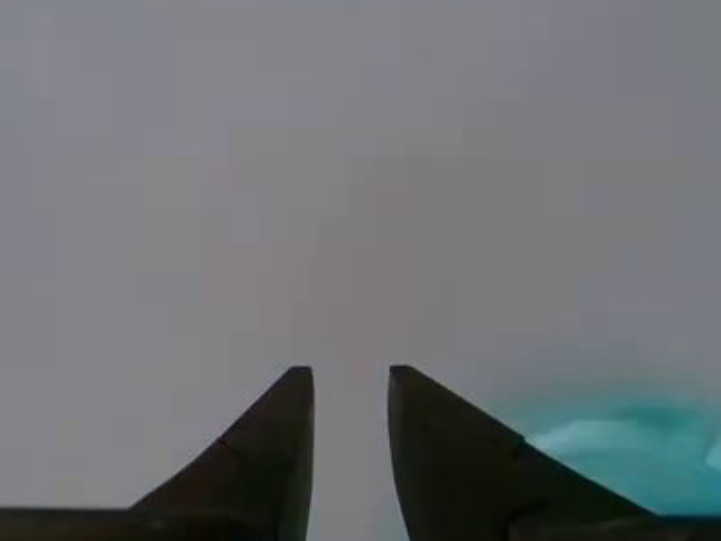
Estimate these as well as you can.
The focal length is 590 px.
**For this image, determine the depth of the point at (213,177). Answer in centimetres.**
approx. 21.9 centimetres

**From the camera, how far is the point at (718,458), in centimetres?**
approx. 22.6 centimetres

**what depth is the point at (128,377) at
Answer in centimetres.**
approx. 22.6 centimetres

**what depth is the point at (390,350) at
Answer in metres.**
approx. 0.224 metres

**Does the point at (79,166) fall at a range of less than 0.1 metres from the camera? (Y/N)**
N

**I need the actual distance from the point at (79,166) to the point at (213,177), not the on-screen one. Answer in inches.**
approx. 2.1 inches

